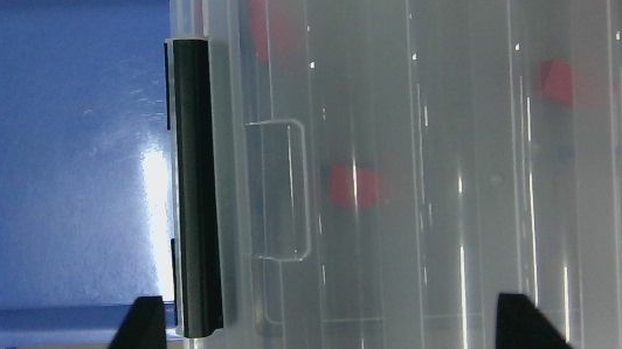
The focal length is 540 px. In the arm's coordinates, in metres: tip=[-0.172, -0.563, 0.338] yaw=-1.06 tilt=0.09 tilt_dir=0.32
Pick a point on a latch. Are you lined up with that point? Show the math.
Latch: at (195, 186)
Spot straight below the gripper: (300, 162)
Gap right in the picture ≈ -0.066 m
Gap up in the picture ≈ 0.009 m (as if seen from straight overhead; perspective puts the point's pixel below the landing spot)
Picture right, in the arm's axes = (cos(yaw), sin(yaw)) = (cos(-1.06), sin(-1.06)) = (0.489, -0.872)
Picture up, in the arm's axes = (-sin(yaw), cos(yaw)) = (0.872, 0.489)
Move = gap right * picture right + gap up * picture up = -0.066 * (0.489, -0.872) + 0.009 * (0.872, 0.489) = (-0.024, 0.062) m
Target = tip + move = (-0.172, -0.563) + (-0.024, 0.062) = (-0.196, -0.501) m
Distance to move = sqrt((-0.024)^2 + 0.062^2) = 0.066 m
Lined up (within 0.02 m)? 0.066 >= 0.02, so no
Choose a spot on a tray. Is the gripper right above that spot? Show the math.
Tray: at (55, 163)
Spot straight below the gripper: (300, 162)
Gap right in the picture ≈ -0.220 m
Gap up in the picture ≈ 0.002 m
Picture right, in the arm's axes = (cos(yaw), sin(yaw)) = (cos(-1.06), sin(-1.06)) = (0.489, -0.872)
Picture up, in the arm's axes = (-sin(yaw), cos(yaw)) = (0.872, 0.489)
Move = gap right * picture right + gap up * picture up = -0.220 * (0.489, -0.872) + 0.002 * (0.872, 0.489) = (-0.106, 0.193) m
Target = tip + move = (-0.172, -0.563) + (-0.106, 0.193) = (-0.278, -0.370) m
Distance to move = sqrt((-0.106)^2 + 0.193^2) = 0.220 m
Lined up (within 0.02 m)? 0.220 >= 0.02, so no
